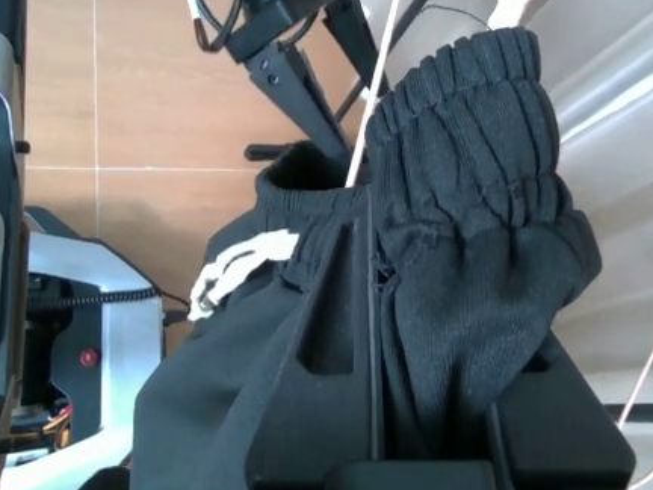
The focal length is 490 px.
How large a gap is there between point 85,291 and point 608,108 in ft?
2.981

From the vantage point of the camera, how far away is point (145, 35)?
1373 millimetres

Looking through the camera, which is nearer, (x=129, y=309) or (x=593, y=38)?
(x=593, y=38)

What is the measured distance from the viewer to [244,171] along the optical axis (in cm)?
134.9

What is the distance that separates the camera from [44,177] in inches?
47.49

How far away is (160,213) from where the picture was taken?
4.128 feet

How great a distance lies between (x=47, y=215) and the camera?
981 millimetres

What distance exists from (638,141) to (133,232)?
3.583ft

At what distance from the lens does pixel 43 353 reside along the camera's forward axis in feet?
2.982

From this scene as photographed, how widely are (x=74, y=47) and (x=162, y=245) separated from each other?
573mm

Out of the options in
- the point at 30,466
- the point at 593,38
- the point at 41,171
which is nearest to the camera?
the point at 593,38

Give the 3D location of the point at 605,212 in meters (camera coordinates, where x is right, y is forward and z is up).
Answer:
(0.325, 0.538, 0.038)

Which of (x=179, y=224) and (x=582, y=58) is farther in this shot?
(x=179, y=224)

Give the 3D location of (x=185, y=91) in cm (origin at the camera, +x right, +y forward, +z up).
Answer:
(-38.1, 136.2, 41.8)

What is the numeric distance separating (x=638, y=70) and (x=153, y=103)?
3.822 ft

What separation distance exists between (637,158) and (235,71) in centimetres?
117.5

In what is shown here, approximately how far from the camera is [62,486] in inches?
32.43

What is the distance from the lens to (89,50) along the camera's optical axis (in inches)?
51.97

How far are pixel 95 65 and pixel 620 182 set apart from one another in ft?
4.206

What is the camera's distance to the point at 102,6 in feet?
4.462

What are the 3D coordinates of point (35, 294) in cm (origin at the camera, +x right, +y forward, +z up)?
(-52.1, 92.5, -8.8)

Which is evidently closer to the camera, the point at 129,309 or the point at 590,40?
the point at 590,40

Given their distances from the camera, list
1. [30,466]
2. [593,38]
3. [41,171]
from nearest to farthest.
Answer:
[593,38] → [30,466] → [41,171]
